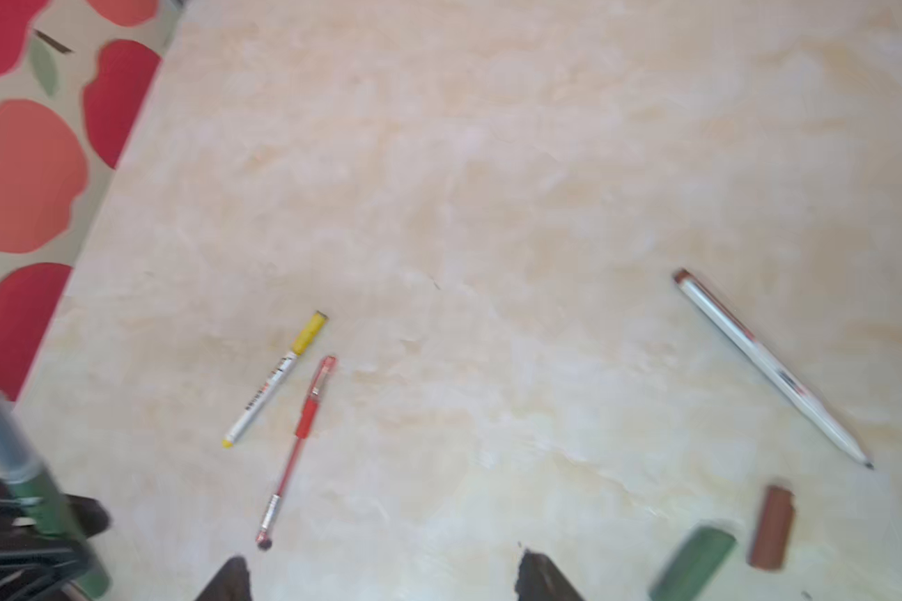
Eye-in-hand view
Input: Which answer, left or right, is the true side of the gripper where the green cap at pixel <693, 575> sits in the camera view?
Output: Right
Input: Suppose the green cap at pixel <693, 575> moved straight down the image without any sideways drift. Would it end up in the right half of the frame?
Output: Yes
